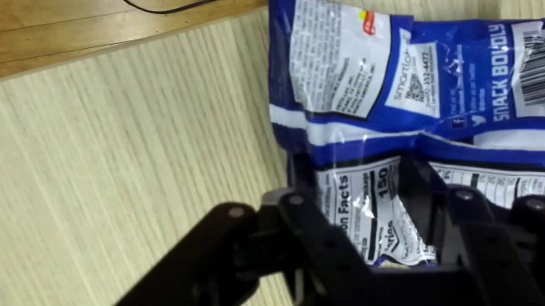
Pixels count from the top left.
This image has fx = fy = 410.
> Tell which is farther away: the wood-grain table at (x=119, y=150) or the blue Frito-Lay snack bag at (x=440, y=126).
wood-grain table
> Measure how far the blue Frito-Lay snack bag at (x=440, y=126) and the wood-grain table at (x=119, y=150) are from each other. (in m)
0.137
> Quick one: the spot at pixel (x=53, y=249) or the spot at pixel (x=357, y=198), which is farther out from the camera?
spot at pixel (x=53, y=249)
> depth from camera for the spot at pixel (x=73, y=150)
(in m)
0.181
> Please report the distance between the lens and the spot at pixel (x=432, y=108). (in m)
0.154
